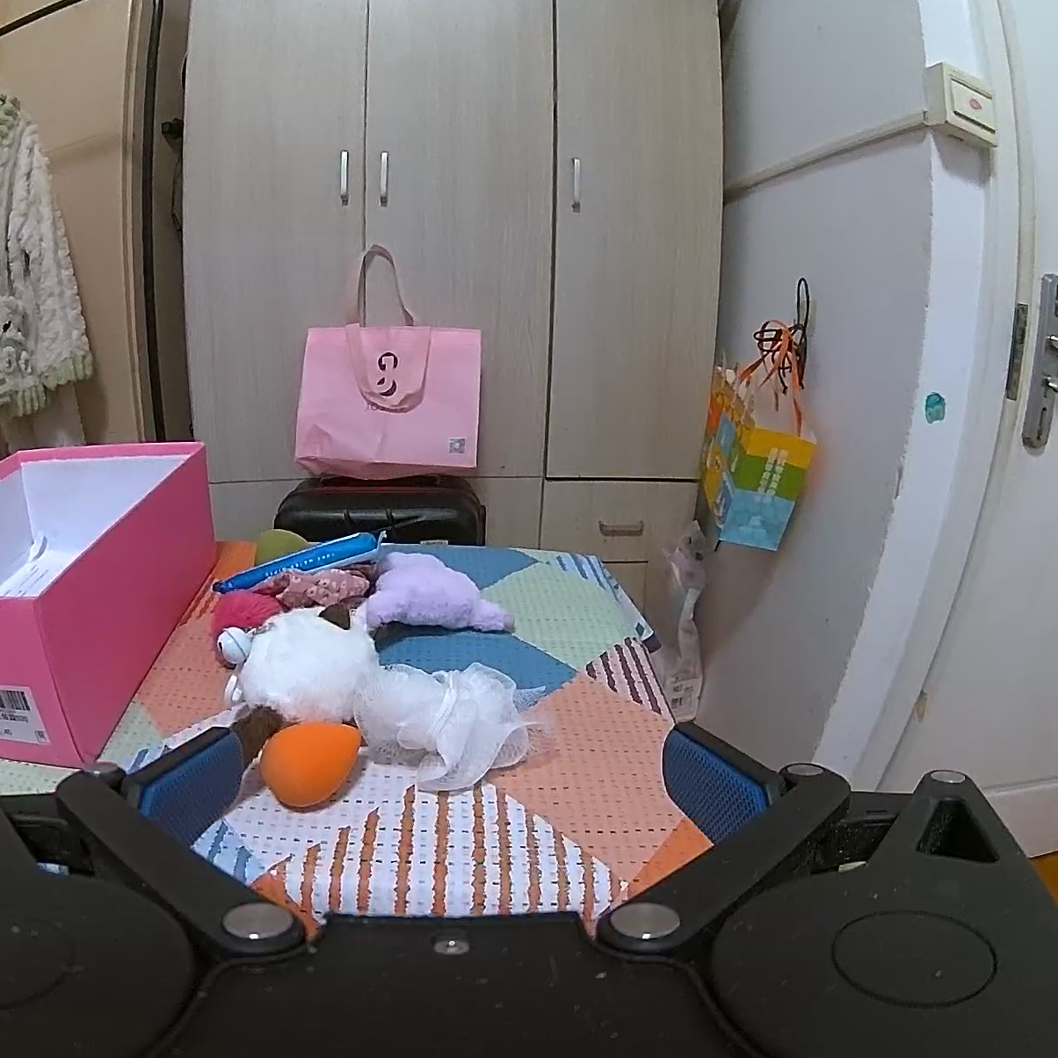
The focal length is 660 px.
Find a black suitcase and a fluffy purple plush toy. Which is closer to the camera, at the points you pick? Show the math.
Black suitcase: pixel (433, 508), depth ≈ 110.0 cm
Fluffy purple plush toy: pixel (418, 590), depth ≈ 45.3 cm
Depths: 45.3 < 110.0
Closer: fluffy purple plush toy
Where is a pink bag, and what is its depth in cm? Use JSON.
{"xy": [389, 401], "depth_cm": 109.8}
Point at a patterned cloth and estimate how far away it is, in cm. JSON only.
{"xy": [580, 825], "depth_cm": 31.1}
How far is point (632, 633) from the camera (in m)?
0.50
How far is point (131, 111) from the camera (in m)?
1.00
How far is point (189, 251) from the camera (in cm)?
105.9
